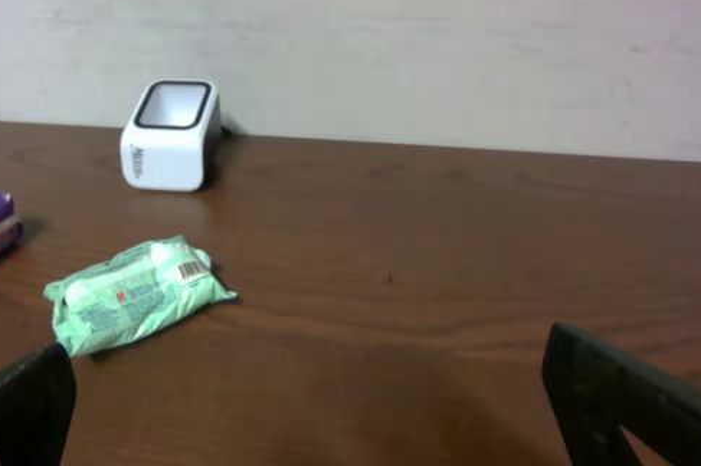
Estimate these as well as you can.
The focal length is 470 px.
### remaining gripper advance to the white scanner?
It's 38.6 centimeters.

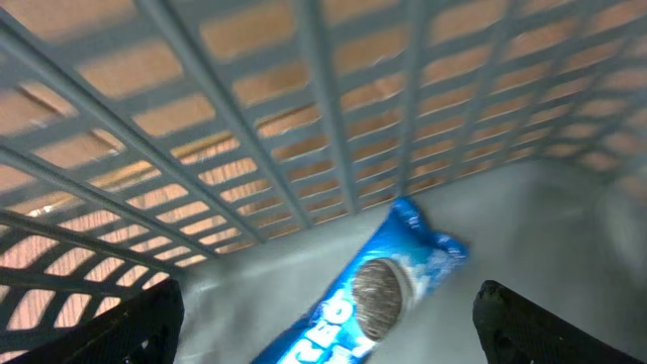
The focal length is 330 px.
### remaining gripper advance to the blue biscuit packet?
It's 10.0 centimeters.

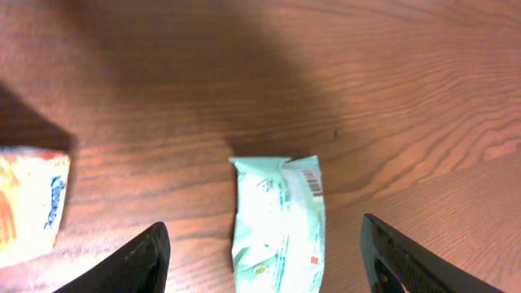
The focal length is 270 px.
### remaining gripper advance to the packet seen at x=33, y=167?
It's 4.4 centimeters.

